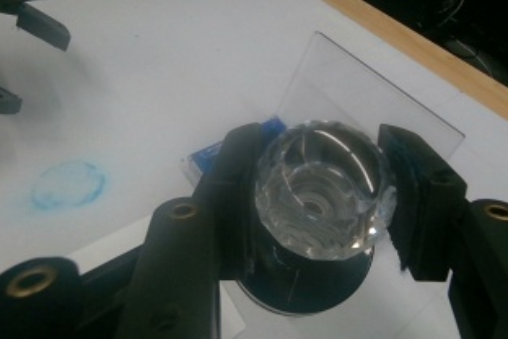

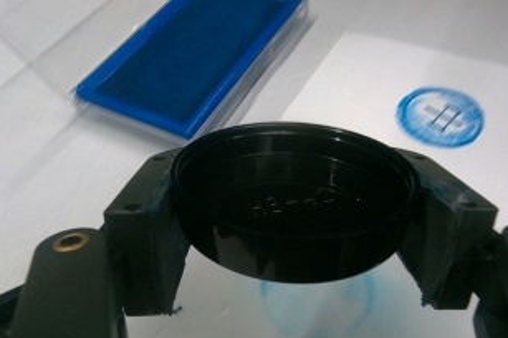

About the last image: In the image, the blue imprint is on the right.
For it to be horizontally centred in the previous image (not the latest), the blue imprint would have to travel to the right.
